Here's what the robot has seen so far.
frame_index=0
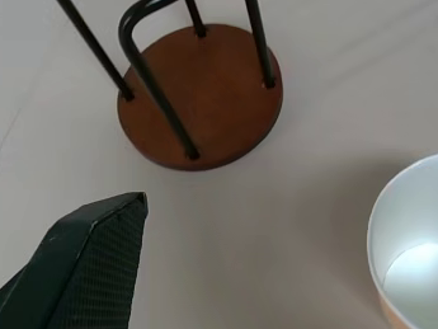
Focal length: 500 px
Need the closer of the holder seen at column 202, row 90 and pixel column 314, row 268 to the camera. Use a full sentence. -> When the holder seen at column 202, row 90 and pixel column 314, row 268 are compared by distance to the camera, the closer is pixel column 314, row 268.
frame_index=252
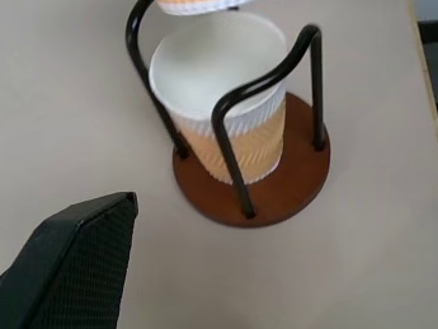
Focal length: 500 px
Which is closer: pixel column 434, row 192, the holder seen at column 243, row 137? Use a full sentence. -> Of pixel column 434, row 192 and the holder seen at column 243, row 137, the camera is closer to the holder seen at column 243, row 137.
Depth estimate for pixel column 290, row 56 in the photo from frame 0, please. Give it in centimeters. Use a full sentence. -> Pixel column 290, row 56 in the photo from frame 0 appears at a camera distance of 32.3 cm.
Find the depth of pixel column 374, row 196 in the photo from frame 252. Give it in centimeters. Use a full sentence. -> Along the camera's viewing axis, pixel column 374, row 196 in the photo from frame 252 is 31.1 cm out.
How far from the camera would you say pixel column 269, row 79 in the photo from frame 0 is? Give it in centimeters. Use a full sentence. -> From where the picture was taken, pixel column 269, row 79 in the photo from frame 0 is about 30.7 cm away.
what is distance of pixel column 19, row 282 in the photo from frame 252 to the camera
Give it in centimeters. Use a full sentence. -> Relative to the camera, pixel column 19, row 282 in the photo from frame 252 sits at a depth of 6.8 cm.
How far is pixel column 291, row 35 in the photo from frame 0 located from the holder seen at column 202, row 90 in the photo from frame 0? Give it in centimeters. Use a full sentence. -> The straight-line distance between pixel column 291, row 35 in the photo from frame 0 and the holder seen at column 202, row 90 in the photo from frame 0 is 7.0 cm.
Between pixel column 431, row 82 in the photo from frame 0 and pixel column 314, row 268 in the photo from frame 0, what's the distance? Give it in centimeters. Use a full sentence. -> The 3D distance between pixel column 431, row 82 in the photo from frame 0 and pixel column 314, row 268 in the photo from frame 0 comes to 13.2 cm.
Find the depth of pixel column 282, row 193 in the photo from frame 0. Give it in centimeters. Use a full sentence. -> The scene depth at pixel column 282, row 193 in the photo from frame 0 is 28.7 cm.
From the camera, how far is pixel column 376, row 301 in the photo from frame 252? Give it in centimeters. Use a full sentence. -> Pixel column 376, row 301 in the photo from frame 252 is at a depth of 28.3 cm.
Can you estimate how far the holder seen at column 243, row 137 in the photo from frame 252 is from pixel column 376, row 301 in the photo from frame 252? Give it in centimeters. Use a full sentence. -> The estimated distance from the holder seen at column 243, row 137 in the photo from frame 252 to pixel column 376, row 301 in the photo from frame 252 is 12.6 cm.
